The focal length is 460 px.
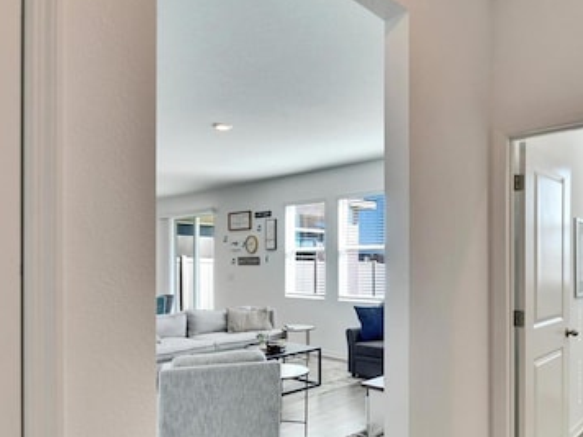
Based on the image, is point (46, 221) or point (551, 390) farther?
point (551, 390)

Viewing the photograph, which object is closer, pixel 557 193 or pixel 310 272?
pixel 557 193

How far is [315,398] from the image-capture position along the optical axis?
4.44 m

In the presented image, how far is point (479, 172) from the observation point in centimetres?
220

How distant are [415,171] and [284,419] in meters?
2.87

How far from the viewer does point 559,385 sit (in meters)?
2.47

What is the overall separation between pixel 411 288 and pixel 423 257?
0.49ft

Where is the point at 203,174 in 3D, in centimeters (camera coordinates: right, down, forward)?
(-122, -61, 713)

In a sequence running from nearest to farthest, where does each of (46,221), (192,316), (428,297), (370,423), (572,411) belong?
(46,221), (428,297), (370,423), (572,411), (192,316)

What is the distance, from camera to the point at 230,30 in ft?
9.23

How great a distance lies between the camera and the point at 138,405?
100cm

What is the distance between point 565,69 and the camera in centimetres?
208

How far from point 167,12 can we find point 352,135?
2.54m

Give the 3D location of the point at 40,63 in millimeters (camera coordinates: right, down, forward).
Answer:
(-447, -278, 959)

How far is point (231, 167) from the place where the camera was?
661 cm

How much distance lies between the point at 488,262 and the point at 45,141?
77.4 inches

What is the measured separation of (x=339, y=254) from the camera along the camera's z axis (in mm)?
6356

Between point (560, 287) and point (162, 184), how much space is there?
6575mm

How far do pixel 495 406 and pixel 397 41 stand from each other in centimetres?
179

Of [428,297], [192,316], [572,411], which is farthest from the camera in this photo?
[192,316]

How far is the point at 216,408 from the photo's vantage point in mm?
2693

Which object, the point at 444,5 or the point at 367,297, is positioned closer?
the point at 444,5

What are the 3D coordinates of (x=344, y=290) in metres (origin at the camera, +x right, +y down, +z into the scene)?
(0.77, 1.02, 6.31)
